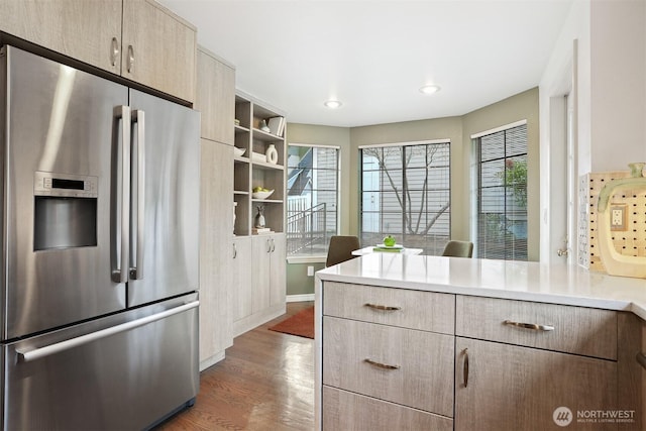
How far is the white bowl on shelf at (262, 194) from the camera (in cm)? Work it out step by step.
Edge pixels: (252, 195), (273, 192)
Actual size ≈ 24.3 cm
Size in pixels = √((273 - 252)² + (195 - 192)²) = 21 px
Focal length ≈ 340 px
Depth = focal length · actual size / size in pixels = 340 · 24.3 / 21 = 393.4 cm
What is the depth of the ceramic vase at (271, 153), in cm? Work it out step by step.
Edge pixels: (271, 144), (272, 164)
Actual size ≈ 23.9 cm
Size in pixels = √((272 - 271)² + (164 - 144)²) = 20 px
Depth = focal length · actual size / size in pixels = 340 · 23.9 / 20 = 406.3 cm
